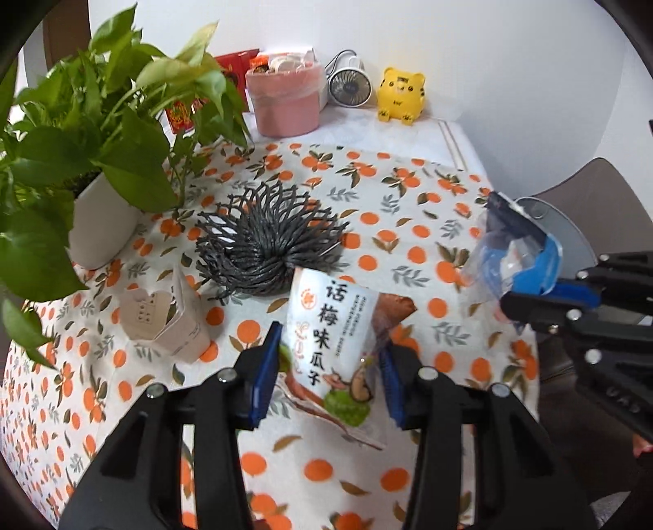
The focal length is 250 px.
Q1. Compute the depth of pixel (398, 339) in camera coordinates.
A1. 7.7 in

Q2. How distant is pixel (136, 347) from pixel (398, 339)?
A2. 9.8 in

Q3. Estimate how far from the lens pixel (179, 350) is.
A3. 6.3 in

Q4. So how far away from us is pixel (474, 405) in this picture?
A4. 2.5 in

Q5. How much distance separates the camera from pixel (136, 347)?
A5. 7.2 in

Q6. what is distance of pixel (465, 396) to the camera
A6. 2.6 in

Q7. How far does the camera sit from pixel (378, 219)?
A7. 10.9 in

